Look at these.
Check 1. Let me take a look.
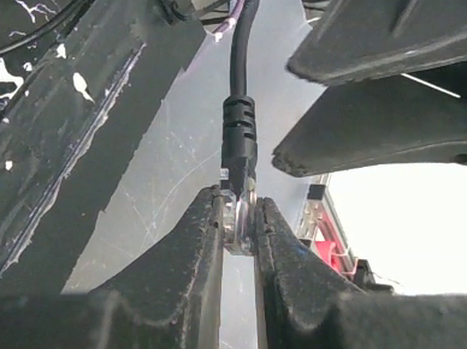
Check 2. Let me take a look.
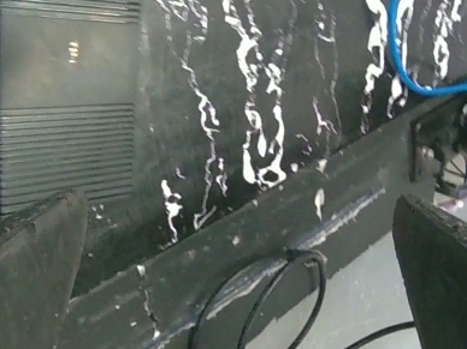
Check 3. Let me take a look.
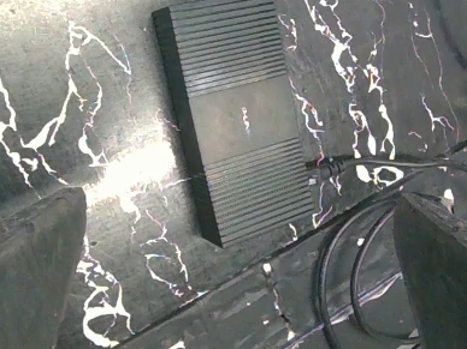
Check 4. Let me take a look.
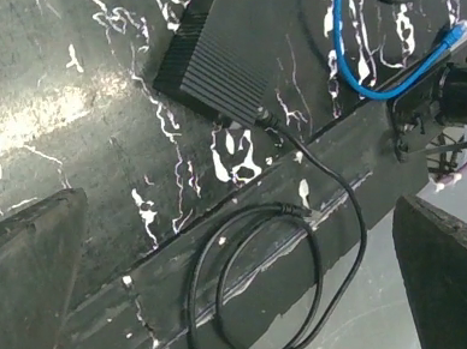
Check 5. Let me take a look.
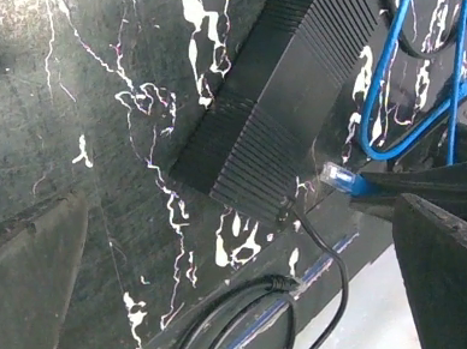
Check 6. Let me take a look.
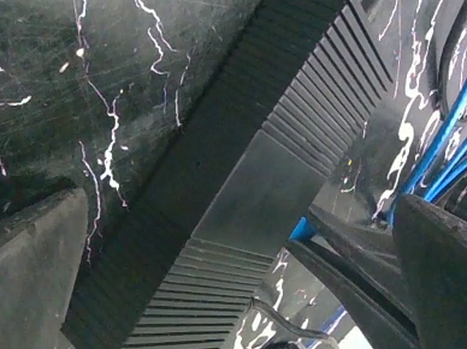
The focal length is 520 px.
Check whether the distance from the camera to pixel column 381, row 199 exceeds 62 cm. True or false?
False.

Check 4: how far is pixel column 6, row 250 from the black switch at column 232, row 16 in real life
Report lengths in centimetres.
Roughly 25.1 cm in a straight line.

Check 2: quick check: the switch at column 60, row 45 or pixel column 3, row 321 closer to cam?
Pixel column 3, row 321, I think.

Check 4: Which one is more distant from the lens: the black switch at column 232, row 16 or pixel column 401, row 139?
My answer is pixel column 401, row 139.

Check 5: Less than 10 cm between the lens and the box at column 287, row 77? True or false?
False.

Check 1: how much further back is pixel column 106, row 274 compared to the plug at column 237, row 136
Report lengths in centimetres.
That's about 29.4 cm.

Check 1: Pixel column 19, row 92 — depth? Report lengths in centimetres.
It's 36.1 cm away.

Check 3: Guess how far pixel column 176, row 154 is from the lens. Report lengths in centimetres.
About 31.0 cm from the camera.

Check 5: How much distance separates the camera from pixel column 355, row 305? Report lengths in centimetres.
52.8 cm or so.

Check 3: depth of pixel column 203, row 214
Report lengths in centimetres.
Maybe 31.4 cm.

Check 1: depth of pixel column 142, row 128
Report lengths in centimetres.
47.8 cm from the camera.

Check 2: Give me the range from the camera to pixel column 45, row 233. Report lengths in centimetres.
Its depth is about 12.0 cm.

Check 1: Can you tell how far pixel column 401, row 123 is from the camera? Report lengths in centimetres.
Around 20.8 cm.

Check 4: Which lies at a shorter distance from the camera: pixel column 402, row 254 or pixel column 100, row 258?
Pixel column 402, row 254.

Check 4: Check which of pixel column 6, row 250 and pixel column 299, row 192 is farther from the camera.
It's pixel column 299, row 192.

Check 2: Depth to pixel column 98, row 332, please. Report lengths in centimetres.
Roughly 32.2 cm.

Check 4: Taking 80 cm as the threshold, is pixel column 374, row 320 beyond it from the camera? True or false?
False.

